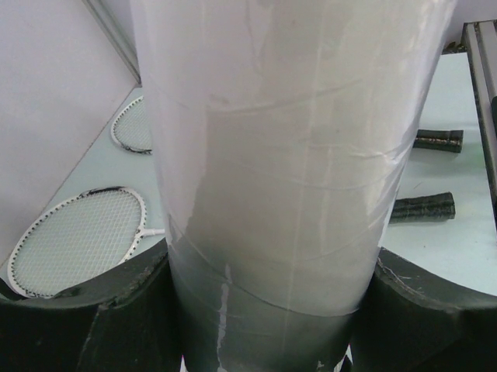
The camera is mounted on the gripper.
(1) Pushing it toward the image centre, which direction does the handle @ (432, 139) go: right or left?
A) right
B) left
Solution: B
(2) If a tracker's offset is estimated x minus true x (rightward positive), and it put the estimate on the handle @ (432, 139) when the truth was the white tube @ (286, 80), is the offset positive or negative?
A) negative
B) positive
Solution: B
